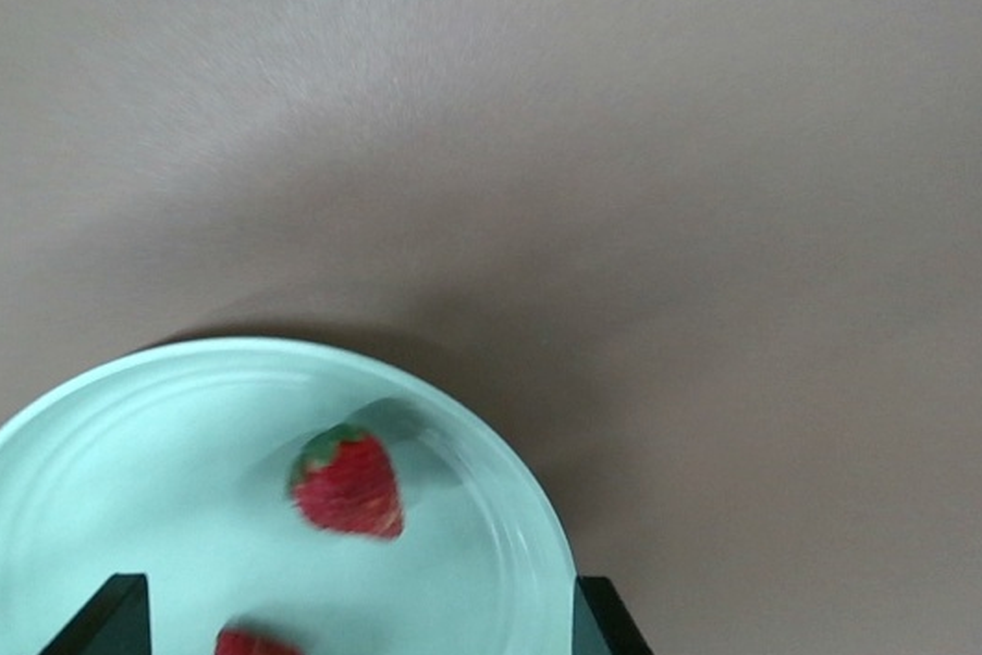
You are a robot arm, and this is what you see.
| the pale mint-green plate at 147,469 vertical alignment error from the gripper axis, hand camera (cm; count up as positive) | 1.1 |
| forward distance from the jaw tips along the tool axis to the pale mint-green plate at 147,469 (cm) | 5.8 |
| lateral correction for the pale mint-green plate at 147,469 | left |
